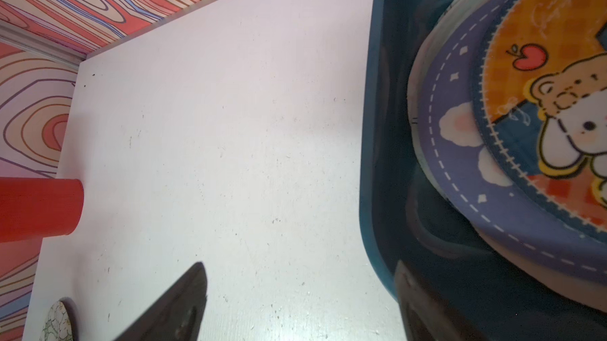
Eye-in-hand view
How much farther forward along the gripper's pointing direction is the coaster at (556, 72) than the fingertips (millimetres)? 75 mm
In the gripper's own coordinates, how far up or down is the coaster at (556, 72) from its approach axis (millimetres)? 64 mm up
